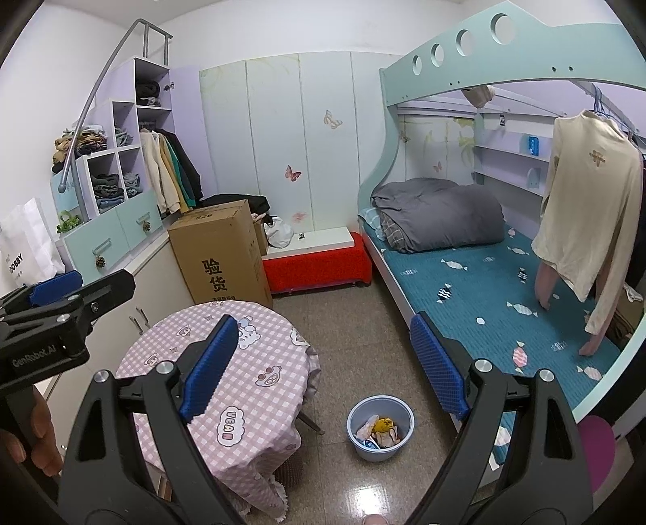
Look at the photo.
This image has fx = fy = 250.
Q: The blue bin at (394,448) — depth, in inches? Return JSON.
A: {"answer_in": 24.0}
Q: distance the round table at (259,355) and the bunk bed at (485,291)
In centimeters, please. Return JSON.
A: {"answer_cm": 106.5}
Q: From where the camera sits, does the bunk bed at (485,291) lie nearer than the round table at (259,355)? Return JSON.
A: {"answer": false}
